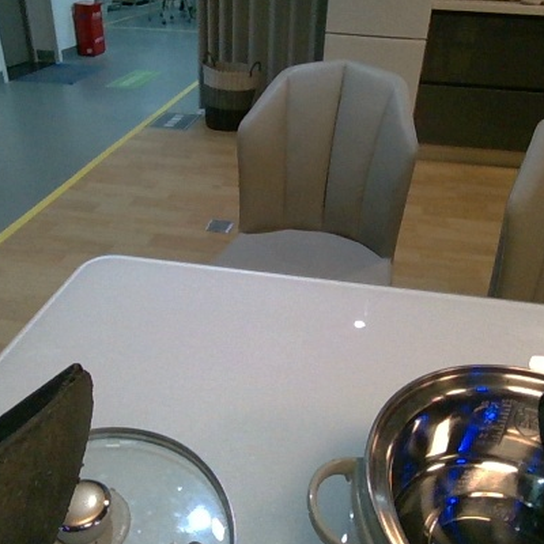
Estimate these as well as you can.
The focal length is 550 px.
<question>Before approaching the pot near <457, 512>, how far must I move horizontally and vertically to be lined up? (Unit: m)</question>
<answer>0.144m to the right and 0.305m down.</answer>
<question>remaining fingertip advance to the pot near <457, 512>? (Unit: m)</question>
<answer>About 0.196m.</answer>
